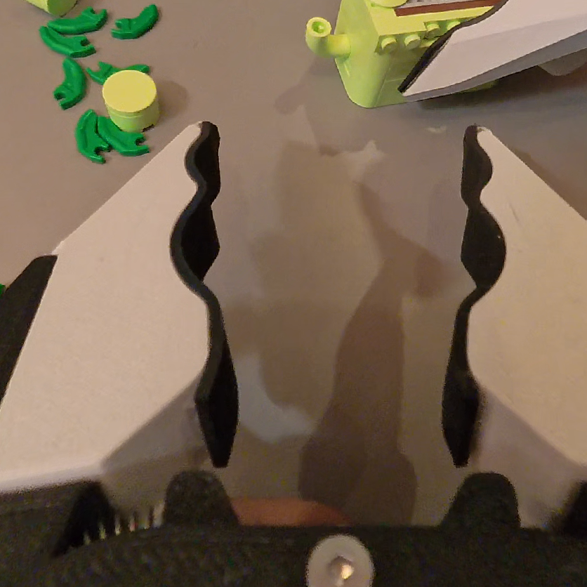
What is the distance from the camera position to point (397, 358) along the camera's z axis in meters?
0.172

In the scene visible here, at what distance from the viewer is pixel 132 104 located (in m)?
0.172

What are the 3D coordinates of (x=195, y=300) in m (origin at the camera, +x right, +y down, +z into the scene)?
(-0.014, 0.000, 0.087)

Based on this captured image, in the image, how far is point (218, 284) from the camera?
0.568 ft

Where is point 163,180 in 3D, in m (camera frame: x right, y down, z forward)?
(-0.025, -0.023, 0.110)

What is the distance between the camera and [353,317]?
6.85 inches

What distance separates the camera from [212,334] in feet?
0.268

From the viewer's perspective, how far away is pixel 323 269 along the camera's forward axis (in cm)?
17.7

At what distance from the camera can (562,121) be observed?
0.664 feet

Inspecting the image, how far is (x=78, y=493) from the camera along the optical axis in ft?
0.223

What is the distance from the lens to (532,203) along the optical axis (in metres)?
0.099

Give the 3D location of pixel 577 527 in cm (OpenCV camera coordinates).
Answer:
(3.3, 2.6, 6.8)
